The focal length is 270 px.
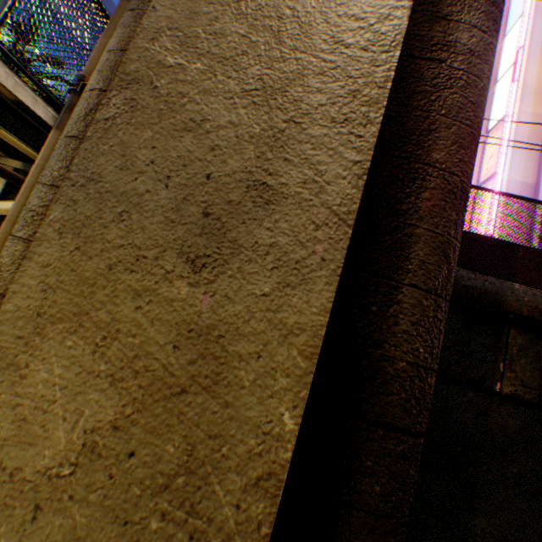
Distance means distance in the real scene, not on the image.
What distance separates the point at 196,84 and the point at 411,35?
1.63 meters

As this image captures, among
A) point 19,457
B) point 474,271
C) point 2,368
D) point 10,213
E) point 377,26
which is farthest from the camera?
point 474,271

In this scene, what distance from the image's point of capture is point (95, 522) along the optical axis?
3.59 feet

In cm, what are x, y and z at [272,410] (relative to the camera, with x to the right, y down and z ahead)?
(1, 59, 114)

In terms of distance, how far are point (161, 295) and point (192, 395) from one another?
47 cm

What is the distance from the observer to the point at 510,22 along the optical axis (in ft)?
54.3

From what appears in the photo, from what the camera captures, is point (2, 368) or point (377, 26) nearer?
point (2, 368)

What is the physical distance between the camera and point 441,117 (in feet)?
5.95

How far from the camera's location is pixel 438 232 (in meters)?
1.68

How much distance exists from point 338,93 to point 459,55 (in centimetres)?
122

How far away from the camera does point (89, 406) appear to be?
119 centimetres

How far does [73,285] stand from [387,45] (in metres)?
2.07

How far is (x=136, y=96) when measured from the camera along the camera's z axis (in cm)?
152

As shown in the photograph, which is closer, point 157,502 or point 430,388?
point 157,502

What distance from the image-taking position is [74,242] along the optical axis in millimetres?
1355

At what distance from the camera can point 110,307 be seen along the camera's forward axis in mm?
1275

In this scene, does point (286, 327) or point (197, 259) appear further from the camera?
point (197, 259)

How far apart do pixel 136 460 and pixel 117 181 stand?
4.30ft

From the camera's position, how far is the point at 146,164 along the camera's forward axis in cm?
142

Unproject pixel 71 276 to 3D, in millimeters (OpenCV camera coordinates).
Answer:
(-971, 27, 1319)

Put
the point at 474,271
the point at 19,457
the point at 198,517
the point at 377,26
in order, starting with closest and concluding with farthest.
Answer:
the point at 198,517 → the point at 19,457 → the point at 377,26 → the point at 474,271

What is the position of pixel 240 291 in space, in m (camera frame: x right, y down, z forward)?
(-0.14, 0.10, 1.25)

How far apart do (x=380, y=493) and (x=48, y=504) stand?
60.1 inches
